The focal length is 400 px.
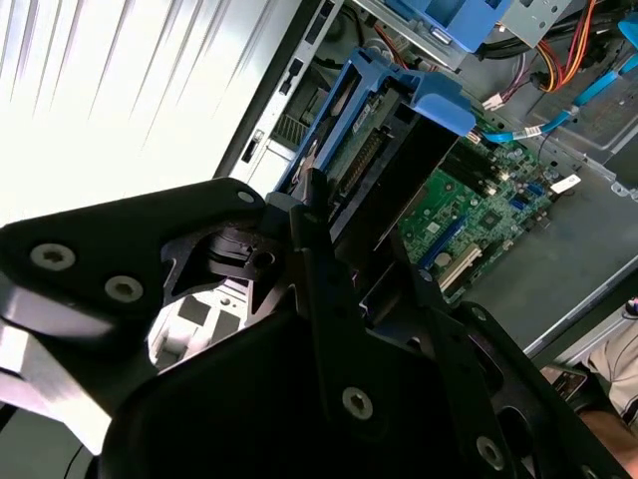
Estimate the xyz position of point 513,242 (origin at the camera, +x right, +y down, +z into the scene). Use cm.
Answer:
(24.5, 0.7, 49.0)

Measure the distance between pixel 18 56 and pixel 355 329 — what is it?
50.1 centimetres

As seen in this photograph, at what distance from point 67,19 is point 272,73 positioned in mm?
281

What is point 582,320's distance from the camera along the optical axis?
1.842 ft

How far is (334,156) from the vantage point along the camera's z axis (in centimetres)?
16.2

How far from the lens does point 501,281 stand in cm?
49.4

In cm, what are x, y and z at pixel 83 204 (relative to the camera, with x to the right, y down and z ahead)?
(-29.6, -4.2, 49.3)

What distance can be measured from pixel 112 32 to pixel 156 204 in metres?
0.40

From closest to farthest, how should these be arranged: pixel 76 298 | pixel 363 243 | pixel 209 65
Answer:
pixel 76 298 < pixel 363 243 < pixel 209 65

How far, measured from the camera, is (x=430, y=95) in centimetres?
10.8

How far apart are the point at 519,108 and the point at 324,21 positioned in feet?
0.92

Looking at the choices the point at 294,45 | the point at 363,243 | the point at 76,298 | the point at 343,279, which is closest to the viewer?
the point at 76,298

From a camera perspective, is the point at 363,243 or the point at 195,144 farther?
the point at 195,144

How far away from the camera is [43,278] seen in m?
0.06

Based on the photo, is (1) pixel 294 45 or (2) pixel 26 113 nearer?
(1) pixel 294 45

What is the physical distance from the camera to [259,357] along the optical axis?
2.87 inches

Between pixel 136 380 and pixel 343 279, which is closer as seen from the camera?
pixel 136 380

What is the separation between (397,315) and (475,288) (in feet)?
1.46

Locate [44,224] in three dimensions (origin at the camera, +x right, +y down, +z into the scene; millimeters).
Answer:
(-50, -2, 72)

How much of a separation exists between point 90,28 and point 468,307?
0.45 meters

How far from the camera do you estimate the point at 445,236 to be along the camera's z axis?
0.48 m

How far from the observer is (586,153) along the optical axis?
1.074ft

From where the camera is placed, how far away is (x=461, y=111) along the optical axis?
109 mm
